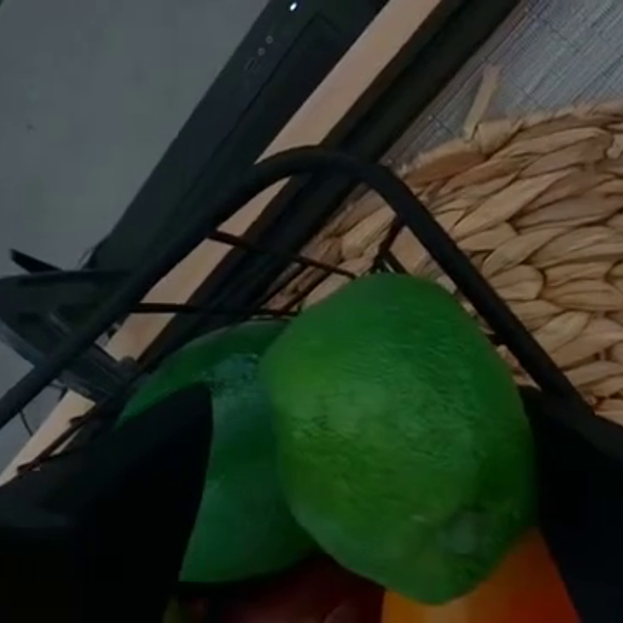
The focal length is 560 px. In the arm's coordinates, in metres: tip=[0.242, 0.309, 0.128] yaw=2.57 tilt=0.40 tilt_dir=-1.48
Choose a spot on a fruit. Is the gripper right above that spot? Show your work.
Fruit: pixel (404, 431)
Going straight down, the gripper lands at: (372, 414)
Error right in the picture: about 0.009 m
Error up in the picture: about 0.004 m
Picture right, in the arm's axes = (cos(yaw), sin(yaw)) = (cos(2.57), sin(2.57)) = (-0.841, 0.541)
Picture up, in the arm's axes = (-sin(yaw), cos(yaw)) = (-0.541, -0.841)
Move = error right * picture right + error up * picture up = 0.009 * (-0.841, 0.541) + 0.004 * (-0.541, -0.841) = (-0.010, 0.002) m
Goal = tip + move = (0.242, 0.309) + (-0.010, 0.002) = (0.232, 0.311) m
Distance to move = sqrt((-0.010)^2 + 0.002^2) = 0.010 m
Lined up (within 0.02 m)? 0.010 < 0.02, so yes
